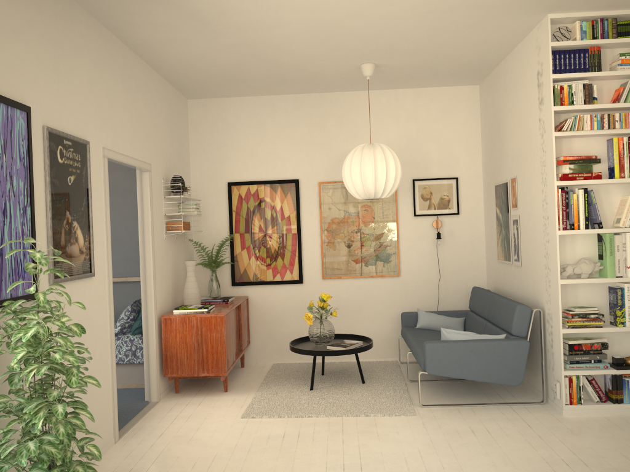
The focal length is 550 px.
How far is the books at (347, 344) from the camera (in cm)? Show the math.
Edge pixels: (327, 345), (362, 345)
Real span: about 31.7 cm
Span in pixels = 362 - 327 = 35 px
Depth = focal length * real span / span in pixels = 550 * 31.7 / 35 = 498.1 cm
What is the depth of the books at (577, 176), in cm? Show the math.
Edge pixels: (558, 177), (601, 175)
Real span: about 31.8 cm
Span in pixels = sqrt((601 - 558)^2 + (177 - 175)^2) = 43 px
Depth = focal length * real span / span in pixels = 550 * 31.8 / 43 = 406.7 cm
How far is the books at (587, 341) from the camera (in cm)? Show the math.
Edge pixels: (563, 341), (607, 339)
Real span: about 32.7 cm
Span in pixels = sqrt((607 - 563)^2 + (341 - 339)^2) = 44 px
Depth = focal length * real span / span in pixels = 550 * 32.7 / 44 = 408.8 cm
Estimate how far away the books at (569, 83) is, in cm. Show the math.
Edge pixels: (553, 84), (589, 81)
Real span: about 26.3 cm
Span in pixels = sqrt((589 - 553)^2 + (84 - 81)^2) = 36 px
Depth = focal length * real span / span in pixels = 550 * 26.3 / 36 = 401.8 cm
